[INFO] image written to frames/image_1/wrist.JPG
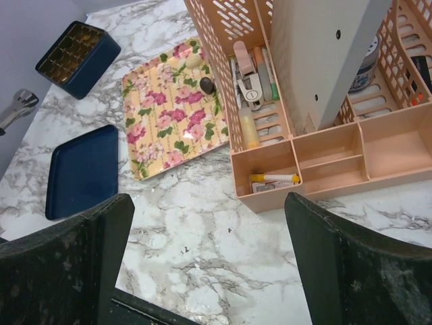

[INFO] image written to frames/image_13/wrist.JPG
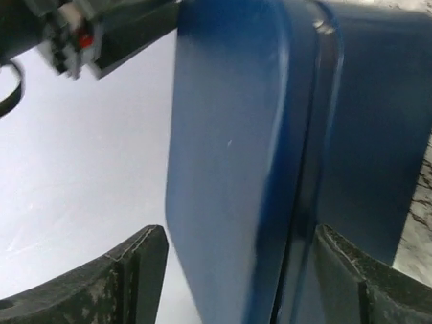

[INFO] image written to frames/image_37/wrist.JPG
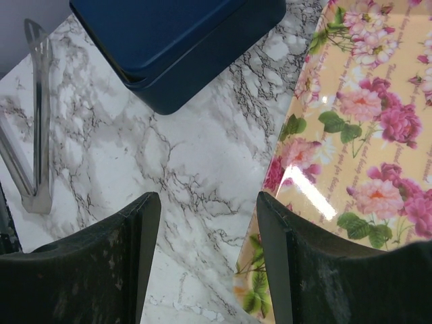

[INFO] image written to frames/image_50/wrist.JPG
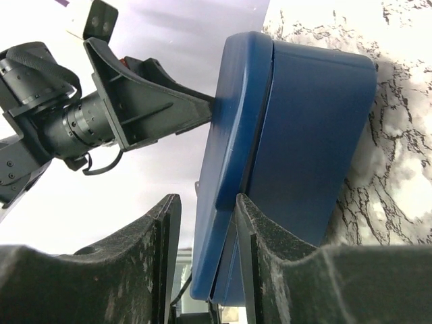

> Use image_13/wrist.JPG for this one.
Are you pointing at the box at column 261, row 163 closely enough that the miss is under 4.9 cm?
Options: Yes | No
Yes
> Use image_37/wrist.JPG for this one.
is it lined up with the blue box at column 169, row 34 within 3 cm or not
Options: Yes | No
No
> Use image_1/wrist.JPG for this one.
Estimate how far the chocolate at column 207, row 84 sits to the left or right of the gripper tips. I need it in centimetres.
left 1.3 cm
